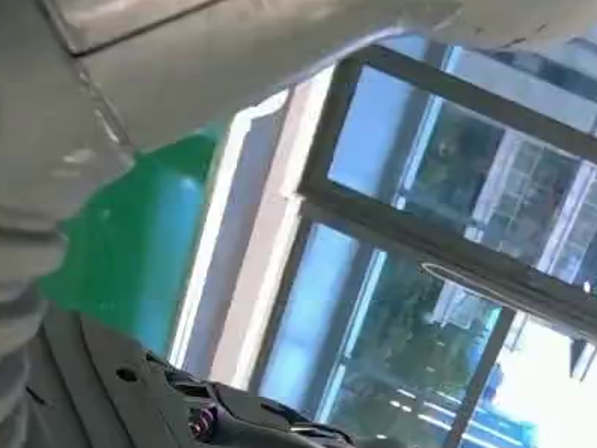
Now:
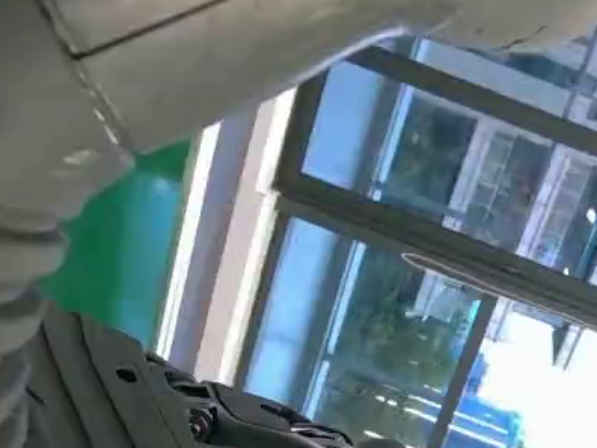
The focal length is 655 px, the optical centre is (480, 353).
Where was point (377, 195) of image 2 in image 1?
[401, 203]
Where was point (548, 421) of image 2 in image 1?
[562, 434]
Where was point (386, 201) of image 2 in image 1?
[409, 209]
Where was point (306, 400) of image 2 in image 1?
[321, 403]
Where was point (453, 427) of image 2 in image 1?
[466, 436]
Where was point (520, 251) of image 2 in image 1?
[542, 263]
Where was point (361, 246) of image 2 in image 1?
[382, 254]
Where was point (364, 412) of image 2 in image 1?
[377, 417]
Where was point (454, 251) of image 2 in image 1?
[475, 262]
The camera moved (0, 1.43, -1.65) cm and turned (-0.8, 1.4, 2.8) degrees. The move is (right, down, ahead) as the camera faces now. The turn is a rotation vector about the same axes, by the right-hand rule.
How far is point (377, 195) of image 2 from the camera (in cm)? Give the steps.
Same point in image 1: (401, 203)
Lens distortion: small
Without the rotation = (401, 203) rotated by (0.8, -1.4, -2.8) degrees = (377, 197)
Parallax in y = 197 - 195 = 2 px, too small to triangulate
Depth ~ 291.1 cm
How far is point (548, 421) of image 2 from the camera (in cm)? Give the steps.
Same point in image 1: (562, 434)
Lens distortion: small
Without the rotation = (562, 434) rotated by (0.8, -1.4, -2.8) degrees = (549, 421)
Parallax in x = 549 - 548 = 1 px, too small to triangulate
Depth ~ 312.5 cm
